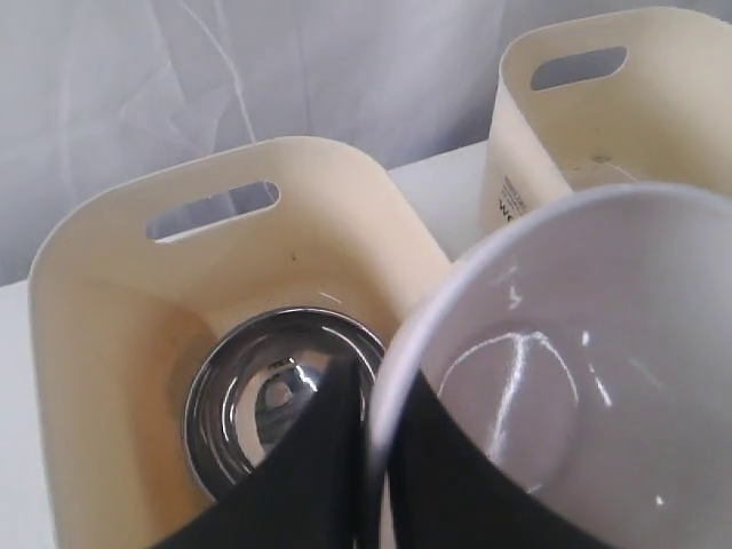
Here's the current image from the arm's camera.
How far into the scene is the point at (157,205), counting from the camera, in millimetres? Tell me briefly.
The camera is 303mm from the point at (157,205).

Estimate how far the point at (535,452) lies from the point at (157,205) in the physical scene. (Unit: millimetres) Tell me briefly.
Straight line: 229mm.

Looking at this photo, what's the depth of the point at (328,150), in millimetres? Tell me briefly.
The depth is 316mm.

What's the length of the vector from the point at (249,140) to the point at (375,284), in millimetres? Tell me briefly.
roughly 197mm

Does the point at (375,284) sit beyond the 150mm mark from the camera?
yes

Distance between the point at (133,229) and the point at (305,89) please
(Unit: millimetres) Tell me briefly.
Approximately 214mm.

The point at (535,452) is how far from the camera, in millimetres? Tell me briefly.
About 157mm.

